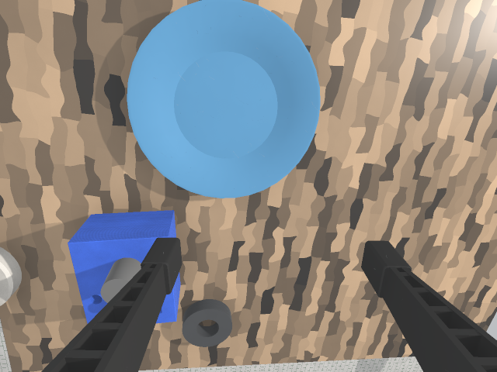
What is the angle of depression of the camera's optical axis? approximately 68 degrees
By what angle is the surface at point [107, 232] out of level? approximately 90 degrees
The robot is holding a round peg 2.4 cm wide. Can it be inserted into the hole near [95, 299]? no
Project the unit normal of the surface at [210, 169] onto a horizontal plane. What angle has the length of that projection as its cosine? approximately 67 degrees
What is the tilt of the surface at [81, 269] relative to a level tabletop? approximately 0 degrees
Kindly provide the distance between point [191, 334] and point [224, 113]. approximately 30.5 cm
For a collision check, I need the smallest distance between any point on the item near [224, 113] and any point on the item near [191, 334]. approximately 16.5 cm
